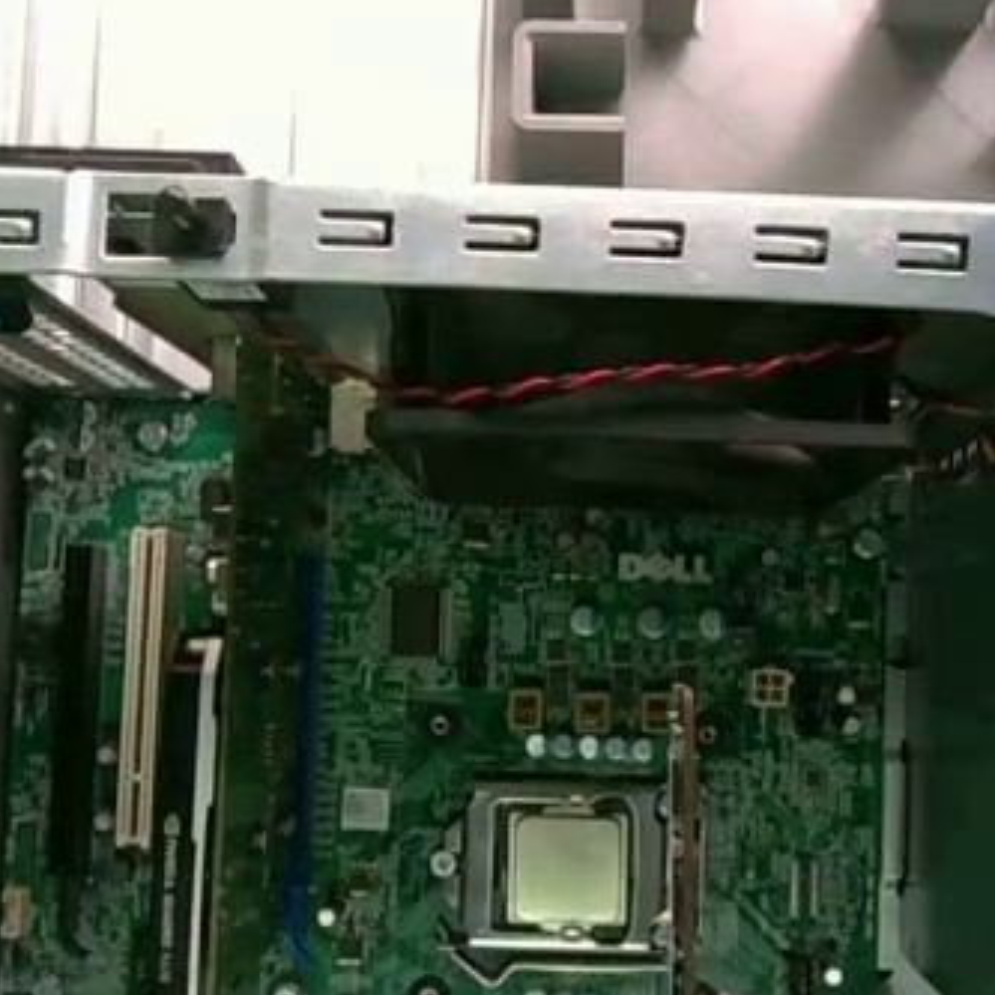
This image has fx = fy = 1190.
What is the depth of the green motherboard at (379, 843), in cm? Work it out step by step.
Real size ≈ 24.3 cm
Opposite edges: (11, 812), (877, 885)
Size in pixels = √((877 - 11)² + (885 - 812)²) = 869 px
Distance = focal length · real size / size in pixels = 1190 · 24.3 / 869 = 33.3 cm
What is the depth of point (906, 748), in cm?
34.1
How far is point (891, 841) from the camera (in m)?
0.340
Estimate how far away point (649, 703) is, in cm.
32.7
